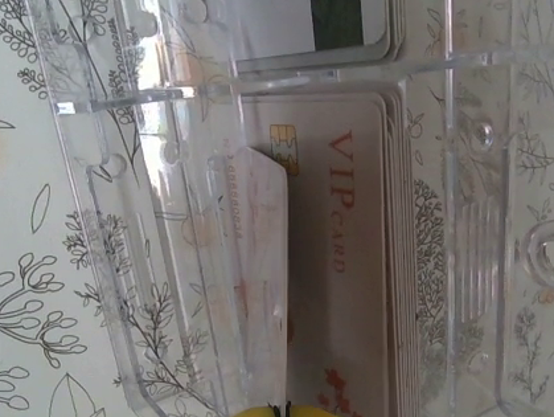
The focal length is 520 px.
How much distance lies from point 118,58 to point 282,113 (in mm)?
58

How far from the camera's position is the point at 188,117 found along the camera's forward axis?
0.497ft

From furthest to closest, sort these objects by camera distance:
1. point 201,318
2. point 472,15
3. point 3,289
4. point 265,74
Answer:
point 472,15 → point 201,318 → point 3,289 → point 265,74

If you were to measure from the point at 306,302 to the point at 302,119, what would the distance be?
1.58 inches

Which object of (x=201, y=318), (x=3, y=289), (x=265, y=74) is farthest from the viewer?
(x=201, y=318)

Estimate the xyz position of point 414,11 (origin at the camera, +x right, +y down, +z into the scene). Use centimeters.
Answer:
(5.1, -7.2, 19.3)

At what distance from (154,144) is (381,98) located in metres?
0.082

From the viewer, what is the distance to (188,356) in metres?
0.172

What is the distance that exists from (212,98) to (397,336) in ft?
0.277

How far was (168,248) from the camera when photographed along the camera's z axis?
0.530 feet

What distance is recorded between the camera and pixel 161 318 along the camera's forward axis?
165 millimetres

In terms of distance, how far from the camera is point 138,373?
6.50 inches

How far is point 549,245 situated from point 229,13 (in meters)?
0.215

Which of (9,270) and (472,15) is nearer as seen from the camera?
(9,270)

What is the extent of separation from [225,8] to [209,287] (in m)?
0.083

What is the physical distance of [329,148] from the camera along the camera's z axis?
10.3 cm

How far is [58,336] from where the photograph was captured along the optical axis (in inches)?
5.94

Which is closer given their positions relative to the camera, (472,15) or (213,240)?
(213,240)

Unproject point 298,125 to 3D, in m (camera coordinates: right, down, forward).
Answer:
(0.004, -0.017, 0.110)

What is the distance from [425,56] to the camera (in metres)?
0.199

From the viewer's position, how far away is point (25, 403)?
0.150 m

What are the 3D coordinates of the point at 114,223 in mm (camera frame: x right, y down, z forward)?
(-48, 4, 152)

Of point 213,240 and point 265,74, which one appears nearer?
point 265,74
